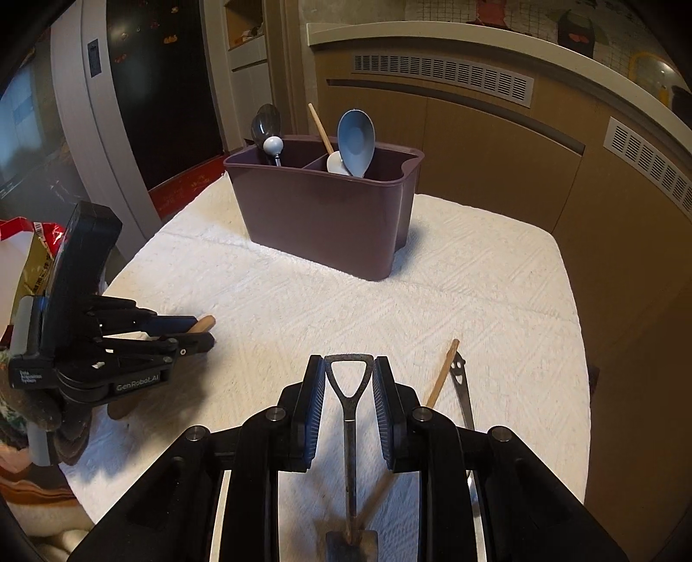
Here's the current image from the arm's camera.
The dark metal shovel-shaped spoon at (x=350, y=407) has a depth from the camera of 119 millimeters.
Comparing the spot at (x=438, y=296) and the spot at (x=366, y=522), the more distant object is the spot at (x=438, y=296).
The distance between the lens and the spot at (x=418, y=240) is 296 millimeters.
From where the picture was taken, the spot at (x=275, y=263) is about 278 millimeters away.
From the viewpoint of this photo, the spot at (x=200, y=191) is 1554 millimeters away.
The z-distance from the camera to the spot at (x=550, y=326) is 211 millimeters.
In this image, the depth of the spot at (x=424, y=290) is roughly 248 millimeters.
